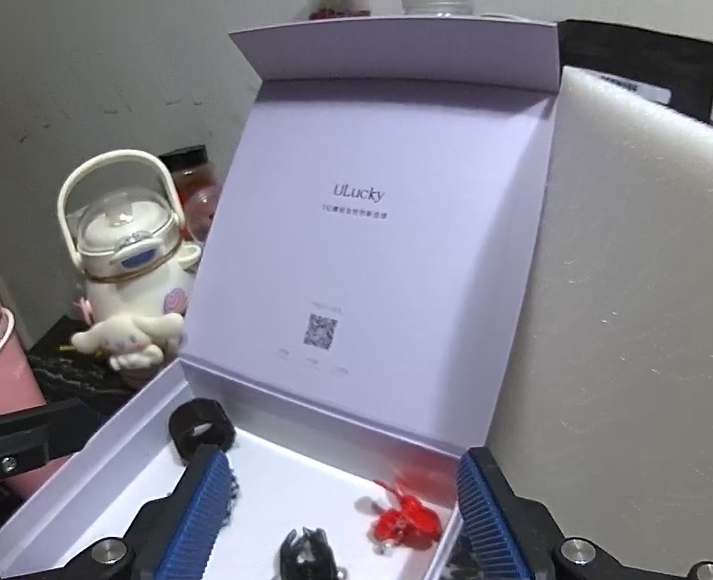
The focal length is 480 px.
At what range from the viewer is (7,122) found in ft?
1.950

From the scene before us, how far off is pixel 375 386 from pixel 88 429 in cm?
16.8

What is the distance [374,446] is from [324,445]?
0.040 metres

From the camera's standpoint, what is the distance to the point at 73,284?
2.434 ft

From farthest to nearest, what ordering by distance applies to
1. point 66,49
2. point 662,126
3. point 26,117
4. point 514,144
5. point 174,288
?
point 26,117 > point 66,49 > point 174,288 > point 514,144 > point 662,126

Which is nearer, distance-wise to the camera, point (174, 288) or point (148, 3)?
point (174, 288)

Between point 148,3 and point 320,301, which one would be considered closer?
point 320,301

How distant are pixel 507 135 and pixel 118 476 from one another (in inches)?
13.35

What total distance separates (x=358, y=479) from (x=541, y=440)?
0.434 feet

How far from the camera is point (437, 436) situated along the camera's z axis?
25.5cm

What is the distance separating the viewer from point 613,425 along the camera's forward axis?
6.94 inches

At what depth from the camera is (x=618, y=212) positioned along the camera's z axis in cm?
16.4

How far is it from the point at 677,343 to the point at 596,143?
8.7 cm

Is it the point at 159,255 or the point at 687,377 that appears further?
the point at 159,255

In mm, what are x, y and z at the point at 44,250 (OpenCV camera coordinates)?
(-545, -79, 720)

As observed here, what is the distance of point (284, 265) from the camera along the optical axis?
31.2 cm

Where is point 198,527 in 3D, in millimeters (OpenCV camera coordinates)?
(-33, 49, 88)

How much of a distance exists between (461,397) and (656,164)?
0.162 m

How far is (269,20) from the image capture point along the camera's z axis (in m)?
0.449

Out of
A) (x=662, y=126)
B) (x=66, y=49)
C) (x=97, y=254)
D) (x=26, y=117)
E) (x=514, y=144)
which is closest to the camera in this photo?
(x=662, y=126)

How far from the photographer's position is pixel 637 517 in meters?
0.166

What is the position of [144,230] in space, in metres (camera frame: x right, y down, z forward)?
(-0.148, -0.043, 0.315)

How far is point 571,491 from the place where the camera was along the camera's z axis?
7.82 inches
